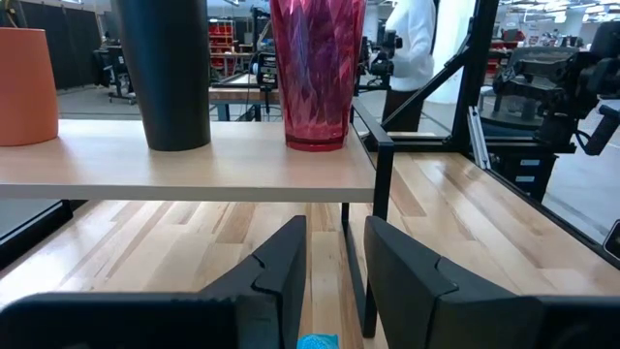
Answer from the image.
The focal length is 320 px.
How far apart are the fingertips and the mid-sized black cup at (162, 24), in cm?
23.0
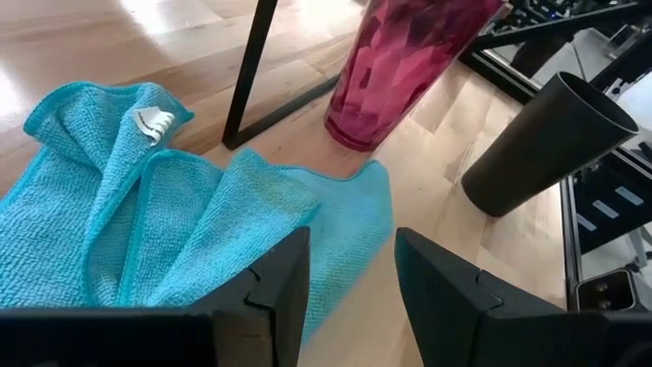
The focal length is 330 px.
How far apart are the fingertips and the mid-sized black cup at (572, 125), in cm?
23.9
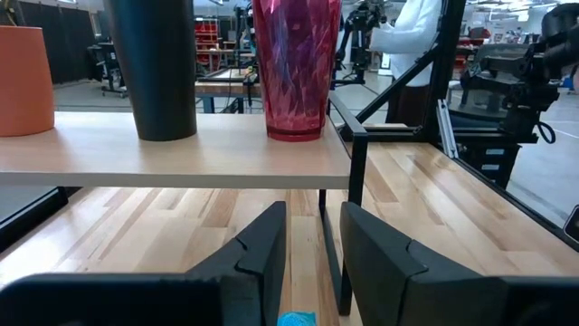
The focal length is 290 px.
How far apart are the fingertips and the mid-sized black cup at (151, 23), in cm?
23.0
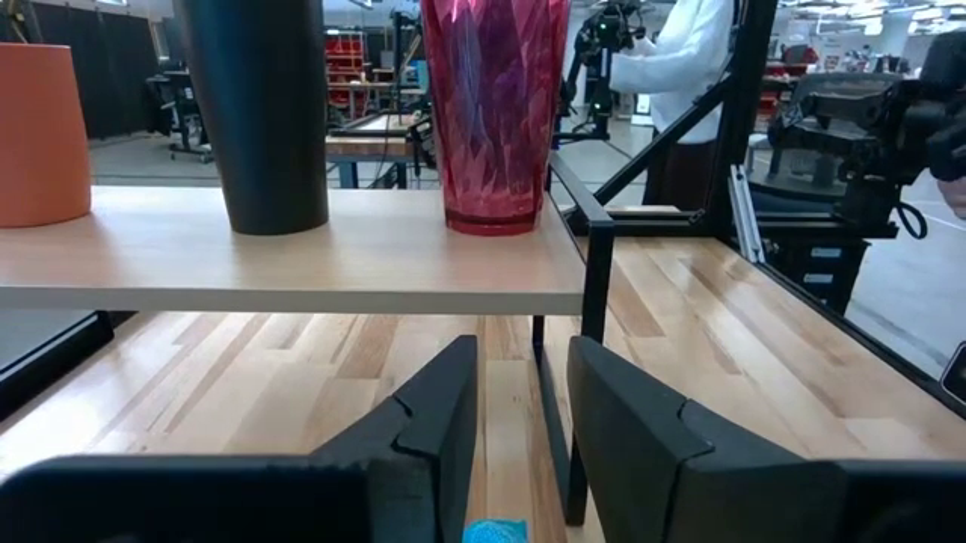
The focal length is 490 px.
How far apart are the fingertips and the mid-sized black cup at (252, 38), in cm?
23.1
